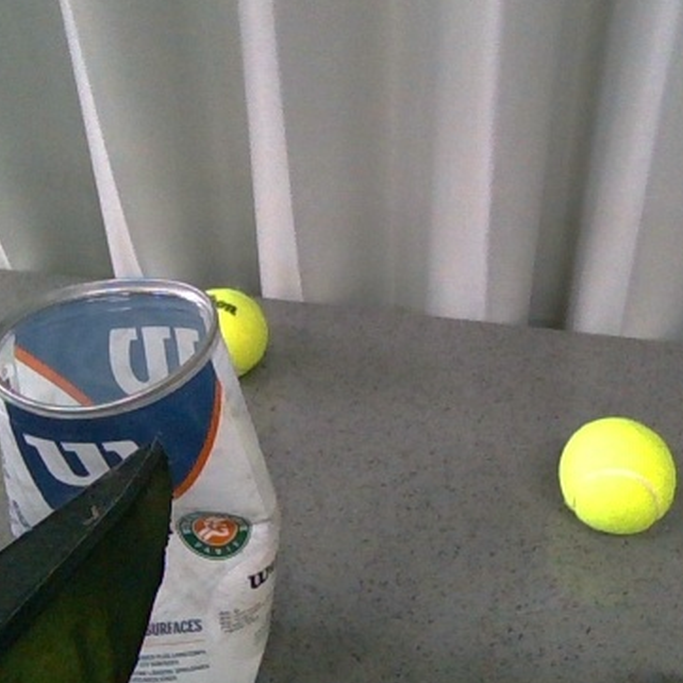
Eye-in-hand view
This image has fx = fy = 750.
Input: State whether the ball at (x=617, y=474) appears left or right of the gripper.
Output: right
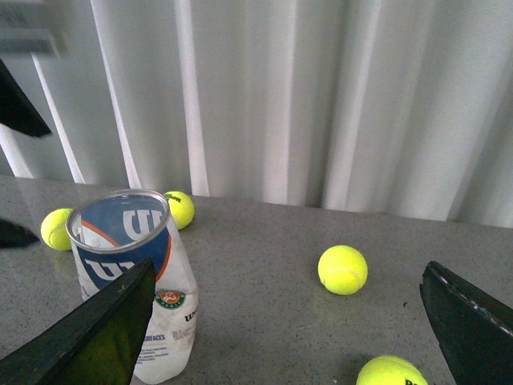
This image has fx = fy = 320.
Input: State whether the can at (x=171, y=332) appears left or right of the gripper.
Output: left
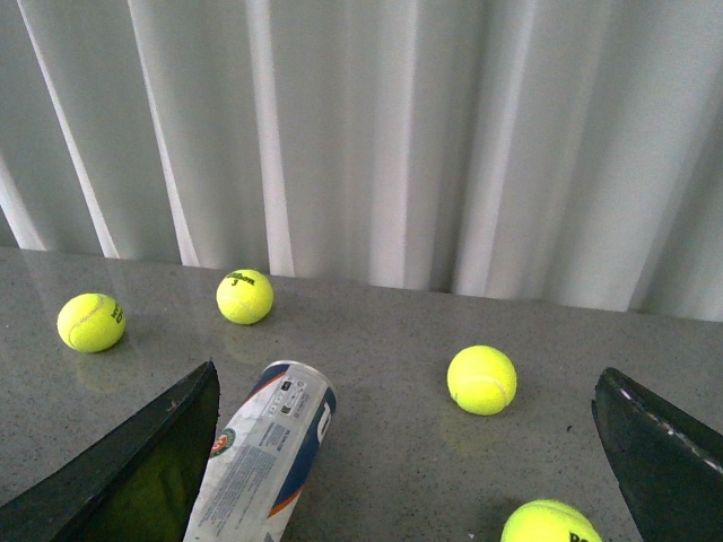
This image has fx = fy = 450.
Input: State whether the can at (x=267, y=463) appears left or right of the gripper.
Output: left
